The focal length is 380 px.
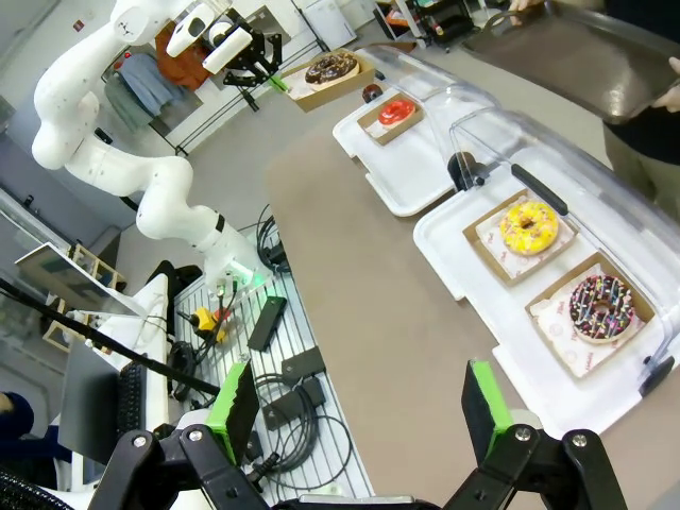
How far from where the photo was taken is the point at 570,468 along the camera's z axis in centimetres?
7.8

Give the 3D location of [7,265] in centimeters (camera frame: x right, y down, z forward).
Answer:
(-300.2, 1.5, 257.0)

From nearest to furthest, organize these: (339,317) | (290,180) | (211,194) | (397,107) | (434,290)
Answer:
(434,290)
(339,317)
(397,107)
(290,180)
(211,194)

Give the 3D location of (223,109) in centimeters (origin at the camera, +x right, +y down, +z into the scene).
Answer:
(-124.8, -163.1, 377.5)

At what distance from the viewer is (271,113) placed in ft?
11.024

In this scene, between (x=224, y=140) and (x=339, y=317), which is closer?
(x=339, y=317)

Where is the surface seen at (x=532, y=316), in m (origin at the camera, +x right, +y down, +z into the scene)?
(0.265, 0.073, 0.489)

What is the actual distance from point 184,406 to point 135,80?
3.519 metres

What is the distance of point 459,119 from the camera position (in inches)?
21.47

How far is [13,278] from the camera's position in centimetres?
255.0

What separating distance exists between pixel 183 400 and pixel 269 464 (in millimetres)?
392

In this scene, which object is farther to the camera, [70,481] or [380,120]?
[70,481]

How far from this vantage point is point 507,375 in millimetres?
461

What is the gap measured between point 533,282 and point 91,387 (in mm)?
1184

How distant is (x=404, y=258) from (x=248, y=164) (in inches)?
102.37

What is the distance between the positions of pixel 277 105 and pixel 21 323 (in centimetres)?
308.8

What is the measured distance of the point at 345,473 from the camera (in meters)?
0.663

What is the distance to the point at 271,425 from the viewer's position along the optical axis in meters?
0.794

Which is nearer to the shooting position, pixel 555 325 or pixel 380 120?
pixel 555 325

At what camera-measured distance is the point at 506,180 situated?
64.8 centimetres

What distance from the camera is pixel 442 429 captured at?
489mm

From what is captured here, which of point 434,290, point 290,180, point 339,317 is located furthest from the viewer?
point 290,180

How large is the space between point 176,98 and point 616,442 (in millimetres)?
4186
